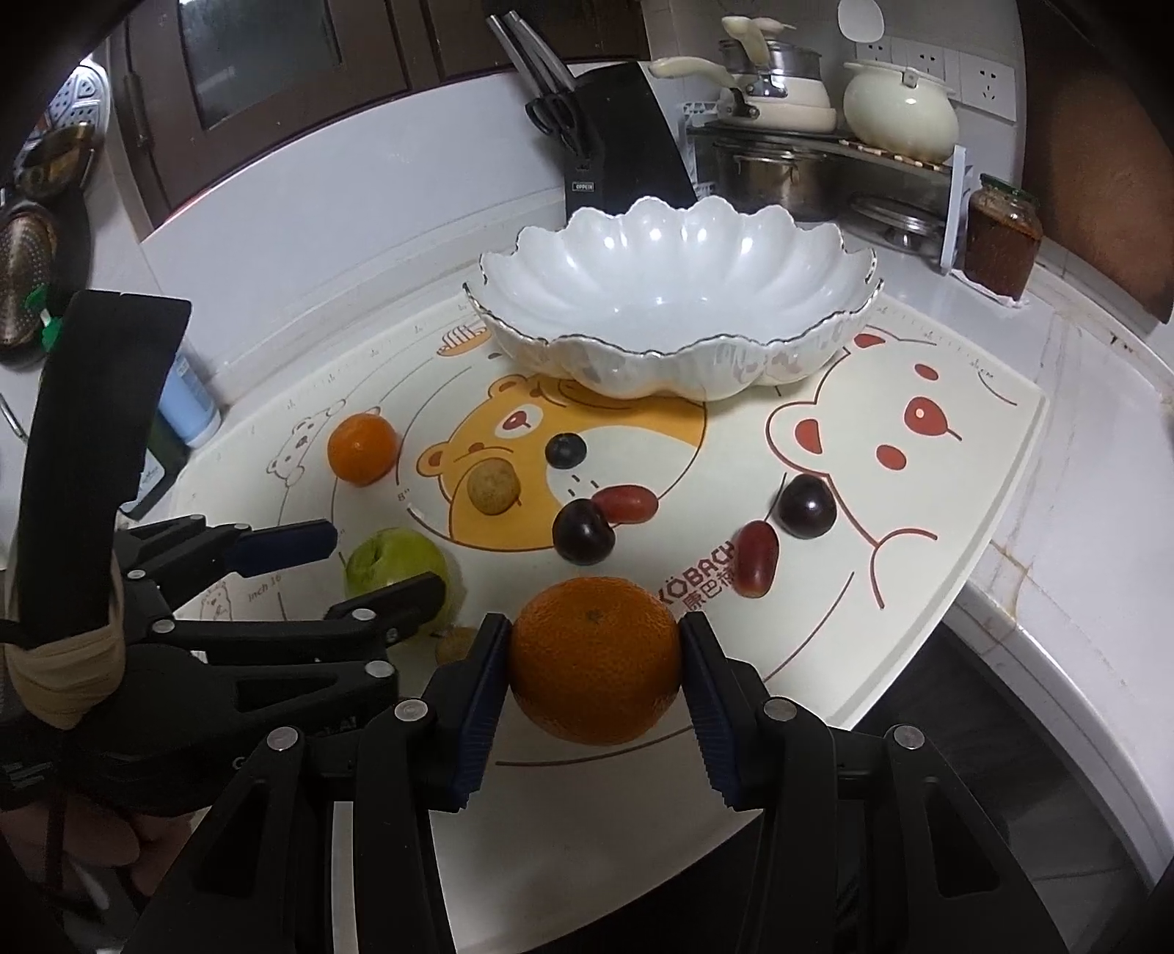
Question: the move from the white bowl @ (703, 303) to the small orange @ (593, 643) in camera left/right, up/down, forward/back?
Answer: left: 88 mm; down: 194 mm; back: 231 mm

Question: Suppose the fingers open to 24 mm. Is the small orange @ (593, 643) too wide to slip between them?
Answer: yes

